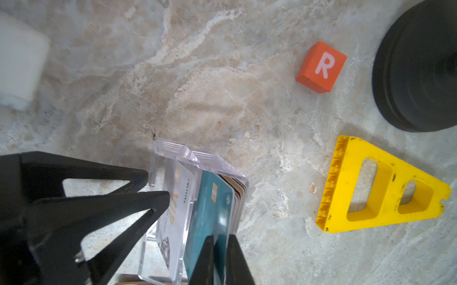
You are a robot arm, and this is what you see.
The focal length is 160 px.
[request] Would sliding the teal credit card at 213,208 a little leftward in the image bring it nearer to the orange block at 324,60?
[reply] no
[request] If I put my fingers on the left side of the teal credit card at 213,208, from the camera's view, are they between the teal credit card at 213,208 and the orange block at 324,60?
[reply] no
